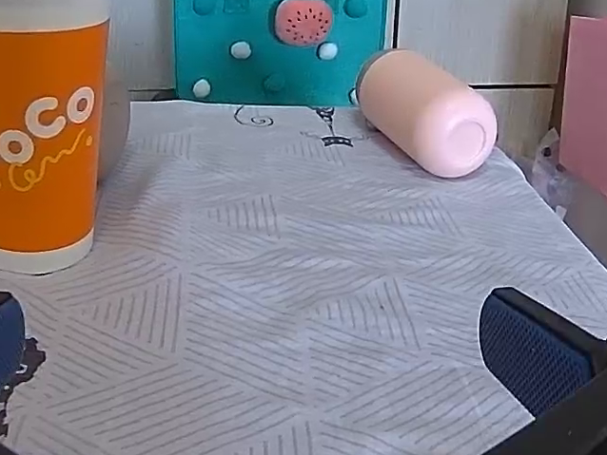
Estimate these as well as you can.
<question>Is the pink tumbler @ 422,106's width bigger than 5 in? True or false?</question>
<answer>false</answer>
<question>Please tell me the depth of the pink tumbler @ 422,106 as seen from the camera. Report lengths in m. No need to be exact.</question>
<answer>about 0.43 m</answer>
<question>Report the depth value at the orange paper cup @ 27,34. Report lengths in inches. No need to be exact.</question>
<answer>about 11 in</answer>
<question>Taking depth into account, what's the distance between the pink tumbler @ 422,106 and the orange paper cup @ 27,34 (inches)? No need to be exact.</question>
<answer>about 10 in</answer>
